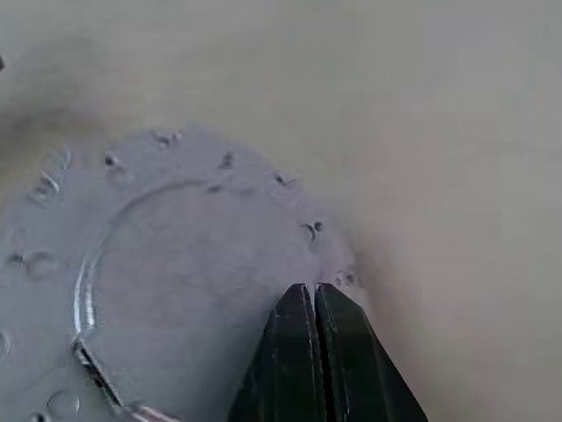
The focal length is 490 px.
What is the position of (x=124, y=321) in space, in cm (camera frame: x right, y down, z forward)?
(-3.0, 2.1, 9.3)

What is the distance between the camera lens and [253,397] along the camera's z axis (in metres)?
0.068

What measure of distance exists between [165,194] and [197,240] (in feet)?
0.043

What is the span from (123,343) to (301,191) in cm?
5.4

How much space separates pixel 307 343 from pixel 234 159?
2.21 inches

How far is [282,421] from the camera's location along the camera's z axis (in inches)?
2.46

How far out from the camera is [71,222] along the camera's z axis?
10.0 cm

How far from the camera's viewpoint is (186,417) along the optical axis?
0.086 metres

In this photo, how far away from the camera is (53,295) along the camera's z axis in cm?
9.2

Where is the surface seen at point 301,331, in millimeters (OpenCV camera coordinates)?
(3, 20, 79)

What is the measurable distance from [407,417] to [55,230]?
76 millimetres

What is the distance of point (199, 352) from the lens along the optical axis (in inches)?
3.65

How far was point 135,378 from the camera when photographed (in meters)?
0.088

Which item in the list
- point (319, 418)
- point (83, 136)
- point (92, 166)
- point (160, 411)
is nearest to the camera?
point (319, 418)

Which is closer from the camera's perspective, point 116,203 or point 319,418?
point 319,418

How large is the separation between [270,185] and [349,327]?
0.048 meters

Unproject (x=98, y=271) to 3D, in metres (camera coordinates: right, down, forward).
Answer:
(-0.037, 0.012, 0.096)

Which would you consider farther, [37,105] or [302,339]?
[37,105]

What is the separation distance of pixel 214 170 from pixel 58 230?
37mm

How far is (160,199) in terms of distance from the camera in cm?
10.7

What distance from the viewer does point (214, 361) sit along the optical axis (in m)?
0.092

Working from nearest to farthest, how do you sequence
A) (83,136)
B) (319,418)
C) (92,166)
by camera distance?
(319,418) < (92,166) < (83,136)
